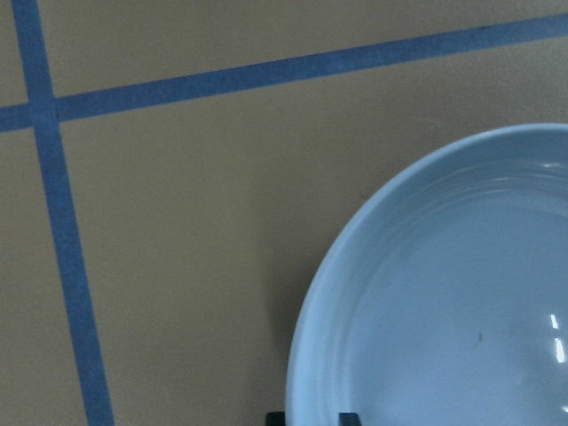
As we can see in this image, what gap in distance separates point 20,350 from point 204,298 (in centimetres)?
7.2

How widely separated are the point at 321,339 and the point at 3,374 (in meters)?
0.122

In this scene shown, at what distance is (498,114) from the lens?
175 mm

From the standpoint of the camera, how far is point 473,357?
16.5cm

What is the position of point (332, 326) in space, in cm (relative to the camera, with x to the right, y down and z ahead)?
(1.8, 4.2, 15.7)

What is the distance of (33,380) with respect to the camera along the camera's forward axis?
0.157 metres

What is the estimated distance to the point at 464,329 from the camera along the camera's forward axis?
165mm

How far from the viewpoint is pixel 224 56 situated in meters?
0.166

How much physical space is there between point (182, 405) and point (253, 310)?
0.045m

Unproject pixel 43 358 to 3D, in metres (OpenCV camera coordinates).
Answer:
(-0.092, 0.055, 0.157)

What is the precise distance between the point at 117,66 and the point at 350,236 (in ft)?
0.370

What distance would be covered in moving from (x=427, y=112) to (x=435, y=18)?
40 mm

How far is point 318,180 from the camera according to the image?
168 millimetres

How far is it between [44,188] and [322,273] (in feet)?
0.367

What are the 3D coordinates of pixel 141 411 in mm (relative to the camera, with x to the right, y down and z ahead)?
(-55, 76, 159)

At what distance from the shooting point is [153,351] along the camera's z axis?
6.30 inches

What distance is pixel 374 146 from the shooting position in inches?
6.70

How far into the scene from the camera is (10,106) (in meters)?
0.159
